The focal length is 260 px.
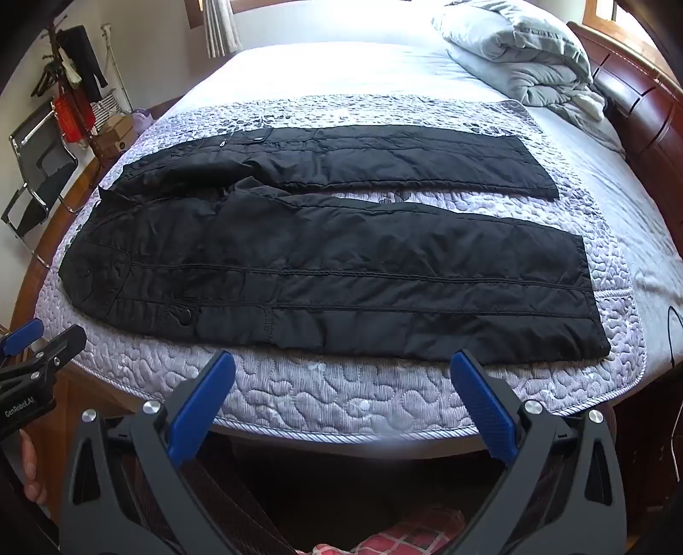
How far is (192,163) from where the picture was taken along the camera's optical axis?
34.9 cm

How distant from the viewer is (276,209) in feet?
1.064

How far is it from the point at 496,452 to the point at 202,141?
632 mm

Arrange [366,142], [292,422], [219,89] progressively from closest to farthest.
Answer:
[292,422] < [366,142] < [219,89]

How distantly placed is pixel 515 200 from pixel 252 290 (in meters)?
0.415

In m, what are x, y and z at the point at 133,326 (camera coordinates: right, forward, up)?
(-0.270, 0.254, -0.059)

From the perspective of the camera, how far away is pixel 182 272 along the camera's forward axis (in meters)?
0.281

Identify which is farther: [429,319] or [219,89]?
[219,89]

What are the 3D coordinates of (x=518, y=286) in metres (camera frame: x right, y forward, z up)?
(0.215, 0.270, -0.008)

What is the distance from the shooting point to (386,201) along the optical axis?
0.350 m

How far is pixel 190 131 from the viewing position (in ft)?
1.729

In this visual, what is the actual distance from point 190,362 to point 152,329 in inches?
2.81

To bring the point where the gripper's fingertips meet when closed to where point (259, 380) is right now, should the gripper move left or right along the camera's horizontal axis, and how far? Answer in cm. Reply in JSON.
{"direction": "left", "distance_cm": 8.5}

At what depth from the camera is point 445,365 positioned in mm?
246

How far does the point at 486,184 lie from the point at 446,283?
21.4 cm

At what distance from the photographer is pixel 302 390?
23.5 cm

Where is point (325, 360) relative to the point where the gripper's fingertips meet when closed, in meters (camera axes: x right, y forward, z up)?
(-0.019, 0.122, -0.042)

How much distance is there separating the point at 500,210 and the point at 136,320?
53.7 centimetres

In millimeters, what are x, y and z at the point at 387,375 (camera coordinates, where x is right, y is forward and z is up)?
(43, 245, -93)

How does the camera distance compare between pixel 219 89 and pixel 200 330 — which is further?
pixel 219 89

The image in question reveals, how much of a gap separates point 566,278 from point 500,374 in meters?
0.182

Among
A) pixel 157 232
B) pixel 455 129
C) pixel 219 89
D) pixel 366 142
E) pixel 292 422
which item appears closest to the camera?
pixel 292 422

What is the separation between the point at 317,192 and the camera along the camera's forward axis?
360mm

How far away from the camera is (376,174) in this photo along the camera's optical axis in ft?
1.189

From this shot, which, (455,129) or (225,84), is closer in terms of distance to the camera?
(455,129)

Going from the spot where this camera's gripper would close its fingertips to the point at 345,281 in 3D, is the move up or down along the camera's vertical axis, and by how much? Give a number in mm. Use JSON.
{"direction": "up", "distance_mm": 35}

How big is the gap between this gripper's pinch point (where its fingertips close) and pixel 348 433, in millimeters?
139
